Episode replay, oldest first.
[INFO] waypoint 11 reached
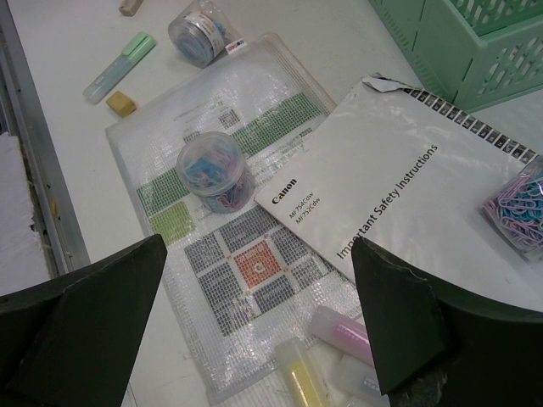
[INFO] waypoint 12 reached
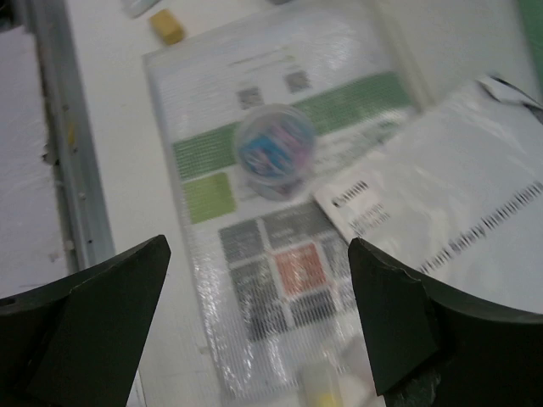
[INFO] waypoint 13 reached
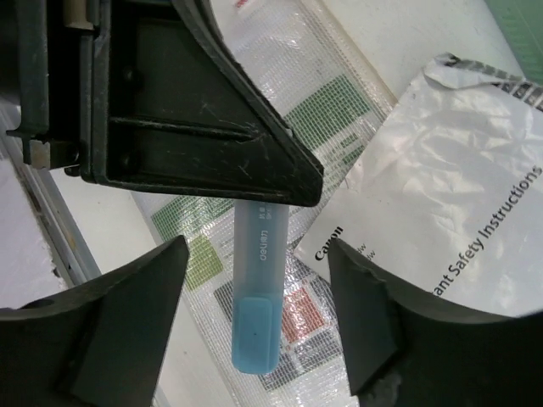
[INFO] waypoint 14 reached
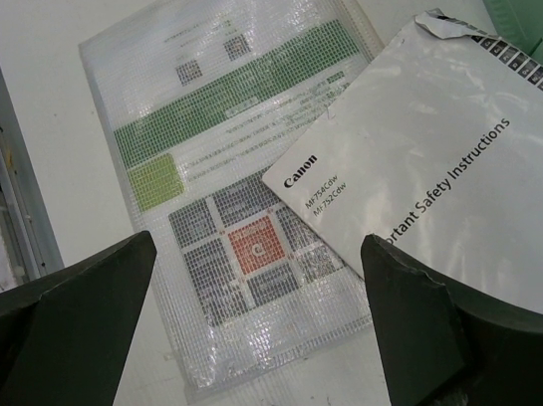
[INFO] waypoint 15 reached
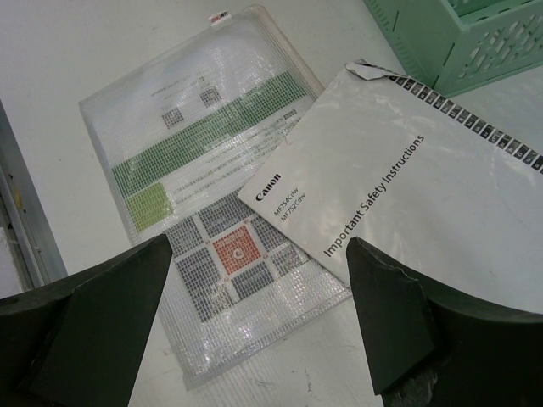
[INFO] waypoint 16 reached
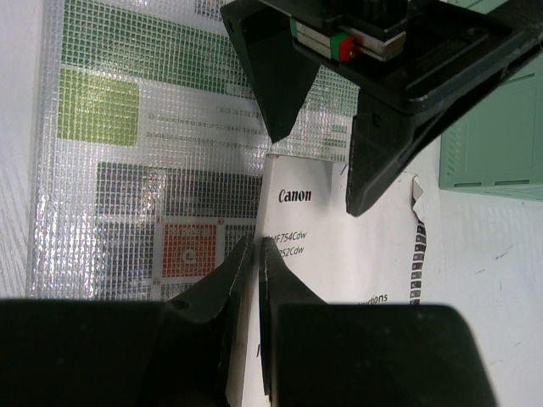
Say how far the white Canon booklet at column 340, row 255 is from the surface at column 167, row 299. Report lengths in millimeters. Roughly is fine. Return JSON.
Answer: {"estimate_mm": 108}
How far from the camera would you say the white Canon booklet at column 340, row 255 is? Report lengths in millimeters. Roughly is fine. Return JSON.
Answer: {"estimate_mm": 199}
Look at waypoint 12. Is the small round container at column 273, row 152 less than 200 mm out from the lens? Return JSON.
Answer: {"estimate": false}
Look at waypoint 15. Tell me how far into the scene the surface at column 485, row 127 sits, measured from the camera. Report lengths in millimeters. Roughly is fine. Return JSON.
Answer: {"estimate_mm": 280}
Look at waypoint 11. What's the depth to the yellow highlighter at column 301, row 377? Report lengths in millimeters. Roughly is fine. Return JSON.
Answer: {"estimate_mm": 249}
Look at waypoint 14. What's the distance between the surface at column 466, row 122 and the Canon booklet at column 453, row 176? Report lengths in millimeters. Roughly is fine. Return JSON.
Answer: {"estimate_mm": 38}
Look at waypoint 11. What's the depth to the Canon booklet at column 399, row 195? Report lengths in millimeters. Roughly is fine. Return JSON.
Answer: {"estimate_mm": 286}
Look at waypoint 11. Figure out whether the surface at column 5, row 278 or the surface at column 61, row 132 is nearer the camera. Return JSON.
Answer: {"estimate": "surface at column 5, row 278"}
